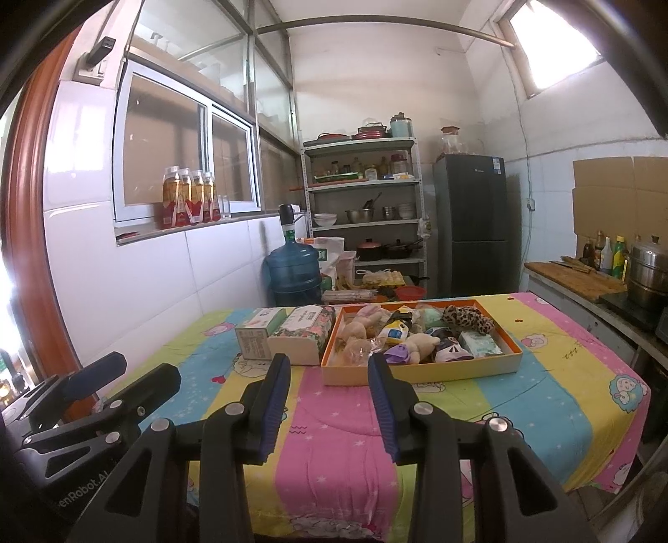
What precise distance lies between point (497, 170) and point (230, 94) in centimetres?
200.5

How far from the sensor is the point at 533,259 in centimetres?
164.7

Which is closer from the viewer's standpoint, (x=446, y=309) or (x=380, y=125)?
(x=446, y=309)

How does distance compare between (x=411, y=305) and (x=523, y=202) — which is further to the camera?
(x=523, y=202)

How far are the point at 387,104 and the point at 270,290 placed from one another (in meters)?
2.198

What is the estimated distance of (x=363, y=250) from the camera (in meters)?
2.254

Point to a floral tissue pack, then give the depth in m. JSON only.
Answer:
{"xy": [303, 334], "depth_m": 0.397}

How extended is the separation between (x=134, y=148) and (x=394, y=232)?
2244mm

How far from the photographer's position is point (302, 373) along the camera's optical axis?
38.9 centimetres

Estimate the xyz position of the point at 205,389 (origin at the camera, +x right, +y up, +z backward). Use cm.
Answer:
(-20.4, -16.0, -35.9)

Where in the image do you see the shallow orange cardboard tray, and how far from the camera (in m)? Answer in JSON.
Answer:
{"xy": [422, 374], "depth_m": 0.320}

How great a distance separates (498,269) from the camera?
1.896 metres

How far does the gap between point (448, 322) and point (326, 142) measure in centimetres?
209.0

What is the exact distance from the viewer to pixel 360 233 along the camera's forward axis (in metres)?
2.384

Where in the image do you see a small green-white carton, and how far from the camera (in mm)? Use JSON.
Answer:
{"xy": [257, 336], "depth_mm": 423}

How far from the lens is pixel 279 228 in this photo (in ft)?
4.937

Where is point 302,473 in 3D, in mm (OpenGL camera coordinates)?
(-29, -185, -212)

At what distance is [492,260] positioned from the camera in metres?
1.877

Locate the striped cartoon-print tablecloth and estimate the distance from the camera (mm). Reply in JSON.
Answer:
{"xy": [342, 443], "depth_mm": 248}

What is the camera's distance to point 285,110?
205.6 centimetres

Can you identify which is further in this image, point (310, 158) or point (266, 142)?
point (310, 158)
